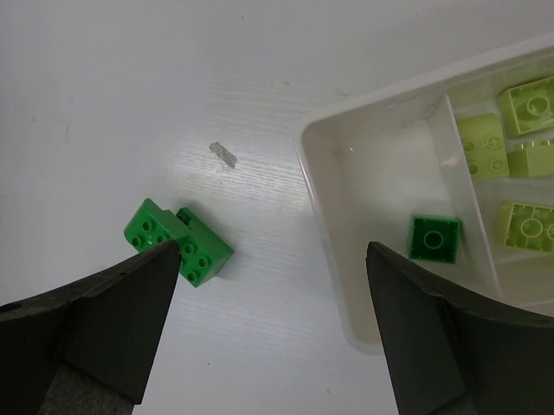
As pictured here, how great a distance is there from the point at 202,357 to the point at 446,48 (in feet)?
1.11

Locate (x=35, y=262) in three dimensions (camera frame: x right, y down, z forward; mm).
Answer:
(-269, 62, 363)

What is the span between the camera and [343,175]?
27.6 centimetres

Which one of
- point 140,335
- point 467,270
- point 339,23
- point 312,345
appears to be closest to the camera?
point 140,335

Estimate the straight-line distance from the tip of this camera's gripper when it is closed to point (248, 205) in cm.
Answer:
15.7

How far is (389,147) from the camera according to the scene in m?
0.27

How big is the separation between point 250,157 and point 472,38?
0.643ft

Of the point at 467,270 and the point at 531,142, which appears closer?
the point at 531,142

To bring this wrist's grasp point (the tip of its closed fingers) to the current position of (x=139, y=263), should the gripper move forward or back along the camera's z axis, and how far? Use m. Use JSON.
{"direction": "back", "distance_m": 0.037}

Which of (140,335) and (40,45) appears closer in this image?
(140,335)

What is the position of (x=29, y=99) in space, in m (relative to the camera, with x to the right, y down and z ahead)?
(-0.268, -0.111, 0.353)

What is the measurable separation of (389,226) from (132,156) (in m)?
0.25

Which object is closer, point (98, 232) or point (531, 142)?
point (531, 142)

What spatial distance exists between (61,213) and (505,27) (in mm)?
433

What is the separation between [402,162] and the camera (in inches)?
10.45

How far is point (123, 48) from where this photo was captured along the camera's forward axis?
323 mm

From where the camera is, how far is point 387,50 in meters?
0.27

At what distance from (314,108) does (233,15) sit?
0.11 m

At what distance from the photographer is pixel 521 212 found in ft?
0.74

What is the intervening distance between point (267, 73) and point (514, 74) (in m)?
0.18

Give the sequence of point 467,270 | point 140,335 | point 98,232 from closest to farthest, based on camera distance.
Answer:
point 140,335
point 467,270
point 98,232

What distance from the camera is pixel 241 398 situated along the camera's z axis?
315 mm

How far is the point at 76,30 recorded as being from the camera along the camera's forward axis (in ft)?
1.10

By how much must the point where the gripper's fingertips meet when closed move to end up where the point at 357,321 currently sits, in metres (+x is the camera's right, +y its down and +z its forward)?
(0.049, 0.050, 0.052)

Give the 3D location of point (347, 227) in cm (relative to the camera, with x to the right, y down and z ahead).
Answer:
(5.2, 1.9, 28.0)

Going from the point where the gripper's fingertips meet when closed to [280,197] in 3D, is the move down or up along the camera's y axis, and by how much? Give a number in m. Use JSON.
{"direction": "up", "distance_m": 0.026}

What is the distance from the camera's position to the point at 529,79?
21.4 cm
